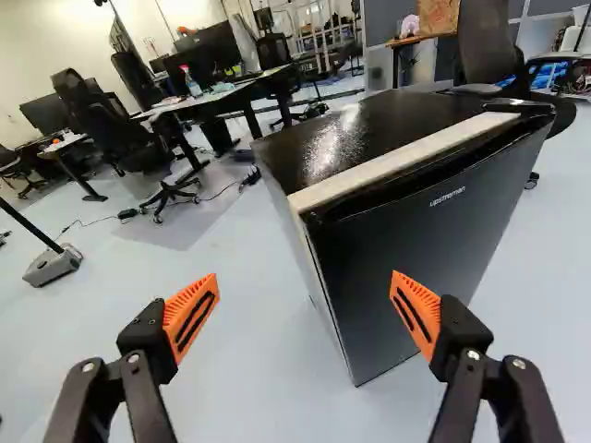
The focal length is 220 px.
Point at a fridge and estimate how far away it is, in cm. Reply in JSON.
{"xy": [416, 254], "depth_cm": 42.3}
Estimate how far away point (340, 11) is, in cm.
502.7
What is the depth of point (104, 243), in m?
2.133
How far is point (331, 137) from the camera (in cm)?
48.2
